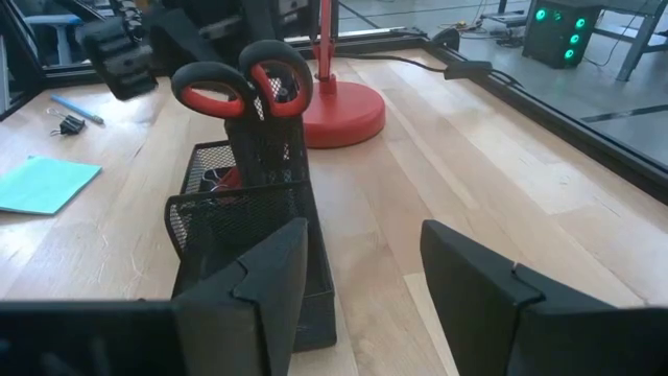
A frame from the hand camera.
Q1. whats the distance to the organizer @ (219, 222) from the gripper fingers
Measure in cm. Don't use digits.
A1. Eighteen centimetres

